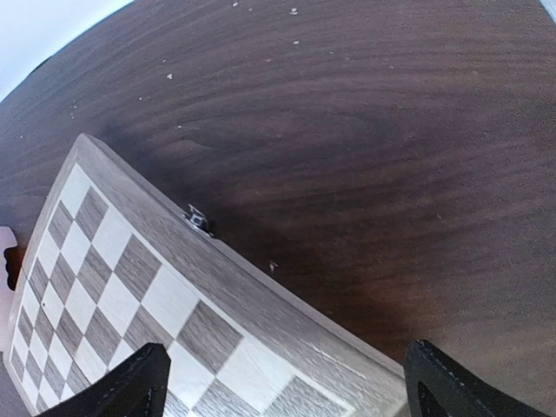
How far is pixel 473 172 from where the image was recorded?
14.0cm

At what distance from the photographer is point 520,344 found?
0.113 m

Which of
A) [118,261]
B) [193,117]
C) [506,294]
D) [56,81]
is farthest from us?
[56,81]

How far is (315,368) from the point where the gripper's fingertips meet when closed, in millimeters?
39

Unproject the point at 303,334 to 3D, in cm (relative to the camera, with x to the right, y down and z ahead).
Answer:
(1.0, 5.8, 12.6)

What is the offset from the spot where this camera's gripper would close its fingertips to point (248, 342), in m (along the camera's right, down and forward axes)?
(-0.018, 0.012, 0.040)

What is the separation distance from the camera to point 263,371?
12.8 centimetres

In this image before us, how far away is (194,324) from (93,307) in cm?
8.5

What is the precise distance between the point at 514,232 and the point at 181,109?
233mm

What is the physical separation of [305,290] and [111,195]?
0.138m

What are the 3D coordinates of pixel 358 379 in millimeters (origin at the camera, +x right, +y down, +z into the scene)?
(35, 79, 115)

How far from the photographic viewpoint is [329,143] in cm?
16.6

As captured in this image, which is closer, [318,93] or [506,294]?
[506,294]

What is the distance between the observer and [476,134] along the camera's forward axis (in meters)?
0.143

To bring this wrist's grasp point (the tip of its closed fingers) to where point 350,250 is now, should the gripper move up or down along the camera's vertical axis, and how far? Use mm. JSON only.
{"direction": "up", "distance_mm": 31}

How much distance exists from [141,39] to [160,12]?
0.037 metres

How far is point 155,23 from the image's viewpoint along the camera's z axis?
24.2 centimetres

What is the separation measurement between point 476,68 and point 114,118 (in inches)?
11.27

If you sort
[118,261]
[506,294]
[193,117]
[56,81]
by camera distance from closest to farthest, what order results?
[506,294] < [118,261] < [193,117] < [56,81]

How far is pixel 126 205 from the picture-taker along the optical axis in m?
0.169

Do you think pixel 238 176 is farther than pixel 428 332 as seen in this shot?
Yes

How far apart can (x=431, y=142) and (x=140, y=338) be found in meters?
0.203

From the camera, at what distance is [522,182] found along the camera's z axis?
13.0 centimetres

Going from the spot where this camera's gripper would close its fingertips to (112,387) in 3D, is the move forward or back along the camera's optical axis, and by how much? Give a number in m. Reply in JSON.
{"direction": "back", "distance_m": 0.031}

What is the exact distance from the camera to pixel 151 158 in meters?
0.202

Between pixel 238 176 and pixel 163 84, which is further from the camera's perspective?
pixel 163 84

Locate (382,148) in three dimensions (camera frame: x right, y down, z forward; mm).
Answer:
(56, -32, 157)
